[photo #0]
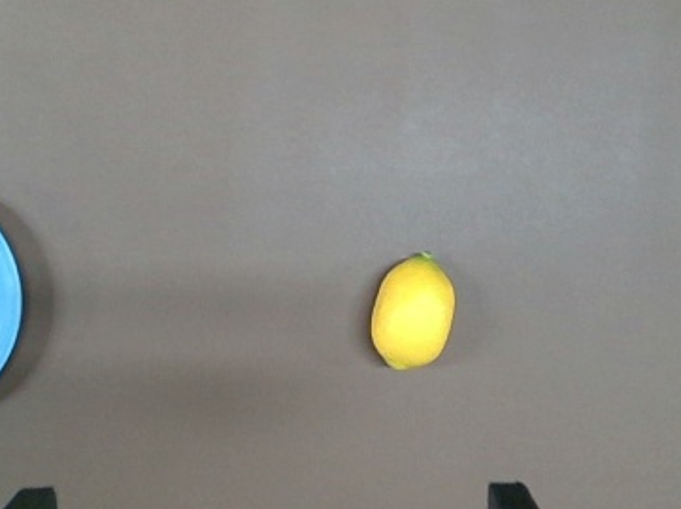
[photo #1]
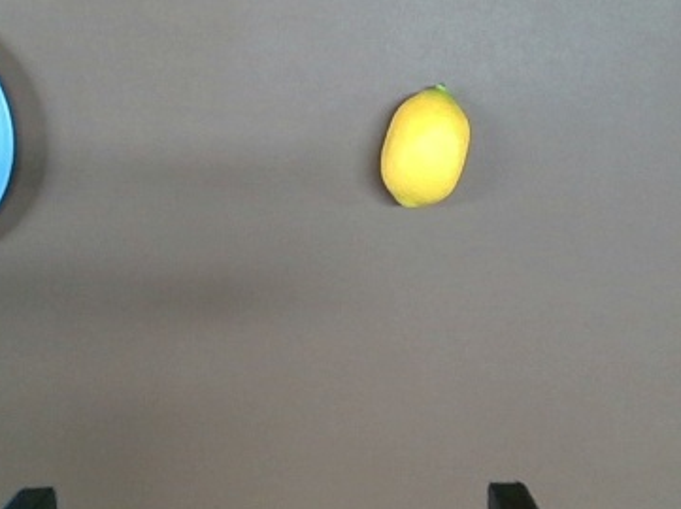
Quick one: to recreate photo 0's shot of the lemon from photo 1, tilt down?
no

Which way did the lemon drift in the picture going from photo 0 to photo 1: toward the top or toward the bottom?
toward the top

